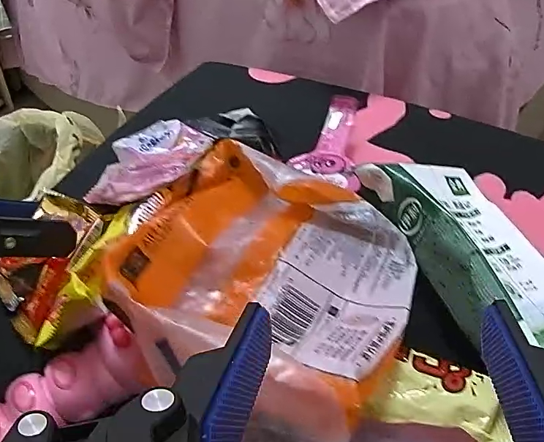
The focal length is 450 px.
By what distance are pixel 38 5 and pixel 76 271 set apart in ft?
4.12

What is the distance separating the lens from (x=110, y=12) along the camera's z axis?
591 millimetres

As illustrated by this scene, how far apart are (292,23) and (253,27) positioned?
6.9 centimetres

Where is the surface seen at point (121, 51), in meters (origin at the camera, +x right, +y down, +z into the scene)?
(-0.307, -0.317, 0.804)

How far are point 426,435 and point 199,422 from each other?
123 millimetres

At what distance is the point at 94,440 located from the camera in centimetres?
7.7

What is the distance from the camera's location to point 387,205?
23.3 centimetres

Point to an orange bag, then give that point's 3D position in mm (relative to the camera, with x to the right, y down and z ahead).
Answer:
(257,263), at (-7, 19, 203)

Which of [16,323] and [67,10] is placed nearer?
[16,323]

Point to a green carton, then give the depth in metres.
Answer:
(476, 248), 0.197 metres

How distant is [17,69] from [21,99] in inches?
5.62

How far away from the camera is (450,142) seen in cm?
32.7

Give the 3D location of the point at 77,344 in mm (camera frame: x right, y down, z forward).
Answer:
(-93, 57, 194)

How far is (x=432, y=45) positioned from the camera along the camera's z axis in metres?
0.40

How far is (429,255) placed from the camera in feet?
0.70

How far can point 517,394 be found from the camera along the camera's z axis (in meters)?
0.08

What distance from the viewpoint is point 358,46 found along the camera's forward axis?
0.42 meters

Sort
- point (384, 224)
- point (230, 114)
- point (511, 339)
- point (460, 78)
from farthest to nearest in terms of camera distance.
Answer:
point (460, 78), point (230, 114), point (384, 224), point (511, 339)

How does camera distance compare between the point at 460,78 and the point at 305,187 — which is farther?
the point at 460,78
